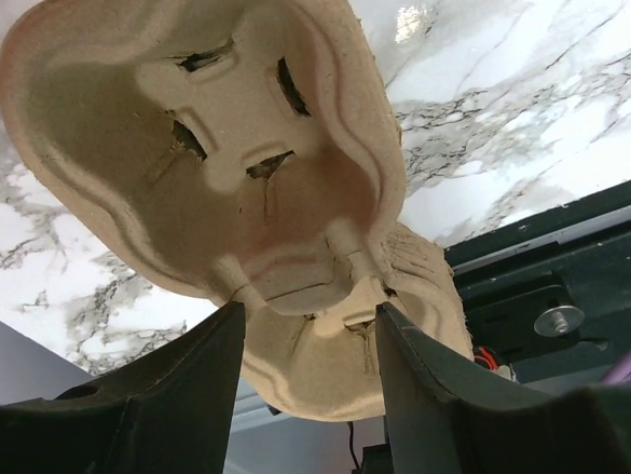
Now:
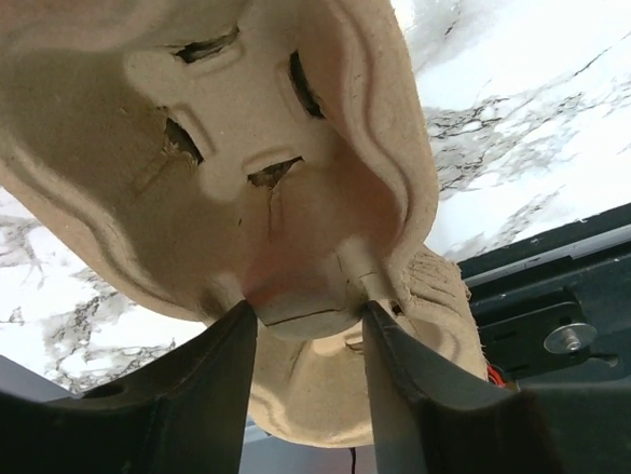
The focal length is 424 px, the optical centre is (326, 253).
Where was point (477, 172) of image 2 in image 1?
[461, 160]
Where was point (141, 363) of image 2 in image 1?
[155, 346]
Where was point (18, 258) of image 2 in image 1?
[45, 244]
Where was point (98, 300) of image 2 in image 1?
[116, 284]
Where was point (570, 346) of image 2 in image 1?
[558, 328]
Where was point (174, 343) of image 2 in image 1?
[185, 326]
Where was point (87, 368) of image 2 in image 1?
[106, 351]
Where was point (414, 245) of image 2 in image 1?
[388, 221]
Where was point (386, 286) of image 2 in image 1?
[370, 262]
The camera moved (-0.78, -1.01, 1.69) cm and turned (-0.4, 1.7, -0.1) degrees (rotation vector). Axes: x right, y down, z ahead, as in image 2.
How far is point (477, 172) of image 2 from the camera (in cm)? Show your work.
Match in image 1: (461, 160)
Lens distortion: small
Corrected for the turn = (461, 160) rotated by (0.4, -1.7, 0.1) degrees = (448, 158)
Parallax in x = 448 - 477 = -29 px
Pixels from centre = 448 - 326 = 122 px
Depth = (focal length * move right - pixels from centre * move ahead) / parallax = (424 * (-0.78) - 122 * 1.69) / (-29) = (-330.72 - 206.18) / (-29) = -536.9 / (-29) = 18.5 cm
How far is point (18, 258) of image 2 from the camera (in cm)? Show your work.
Match in image 1: (45, 244)
Lens distortion: small
Corrected for the turn = (45, 244) rotated by (0.4, -1.7, 0.1) degrees = (26, 240)
Parallax in y = 240 - 258 = -18 px
Pixels from centre = 240 - 253 = -13 px
Depth = (focal length * move down - pixels from centre * move ahead) / parallax = (424 * (-1.01) - (-13) * 1.69) / (-18) = (-428.24 - (-21.97)) / (-18) = -406.27 / (-18) = 22.6 cm
